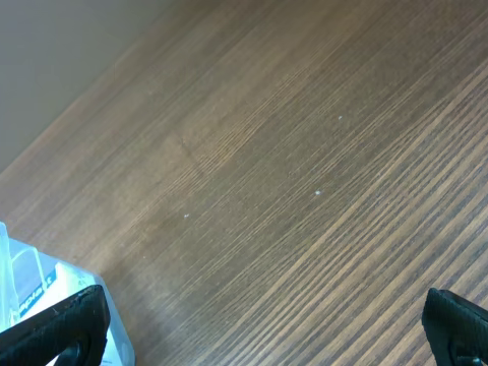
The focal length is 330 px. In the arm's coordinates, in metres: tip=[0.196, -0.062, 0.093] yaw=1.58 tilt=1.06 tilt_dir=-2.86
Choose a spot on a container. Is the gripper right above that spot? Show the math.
Container: at (11, 281)
Going straight down, the gripper lands at: (362, 344)
Offset right in the picture ~ -0.181 m
Offset up in the picture ~ 0.032 m
Picture right, in the arm's axes = (cos(yaw), sin(yaw)) = (cos(1.58), sin(1.58)) = (-0.009, 1.000)
Picture up, in the arm's axes = (-sin(yaw), cos(yaw)) = (-1.000, -0.009)
Move = offset right * picture right + offset up * picture up = -0.181 * (-0.009, 1.000) + 0.032 * (-1.000, -0.009) = (-0.030, -0.181) m
Target = tip + move = (0.196, -0.062) + (-0.030, -0.181) = (0.166, -0.243) m
Length of the move = sqrt((-0.030)**2 + (-0.181)**2) = 0.183 m
Lined up (within 0.02 m)? 0.183 >= 0.02, so no
